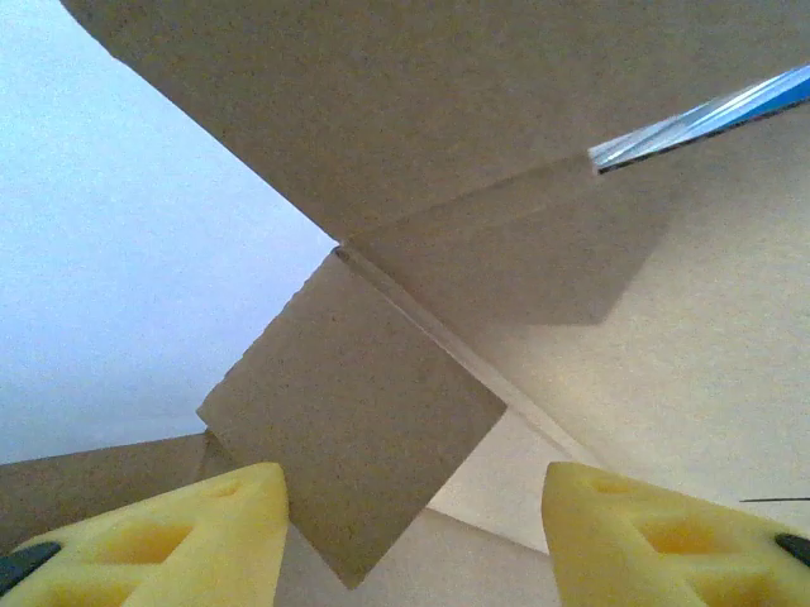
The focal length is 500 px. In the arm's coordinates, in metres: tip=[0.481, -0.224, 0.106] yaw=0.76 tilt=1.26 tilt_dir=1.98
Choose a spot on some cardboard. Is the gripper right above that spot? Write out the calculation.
Cardboard: at (344, 395)
Where the gripper would land: (414, 487)
Offset right in the picture ≈ -0.016 m
Offset up in the picture ≈ 0.015 m
Picture right, in the arm's axes = (cos(yaw), sin(yaw)) = (cos(0.76), sin(0.76)) = (0.725, 0.689)
Picture up, in the arm's axes = (-sin(yaw), cos(yaw)) = (-0.689, 0.725)
Move = offset right · picture right + offset up · picture up = -0.016 · (0.725, 0.689) + 0.015 · (-0.689, 0.725) = (-0.022, 0.000) m
Target = tip + move = (0.481, -0.224) + (-0.022, 0.000) = (0.459, -0.224) m
Distance to move = √((-0.022)² + 0.000²) = 0.022 m
Lined up (within 0.02 m)? 0.022 ≥ 0.02, so no
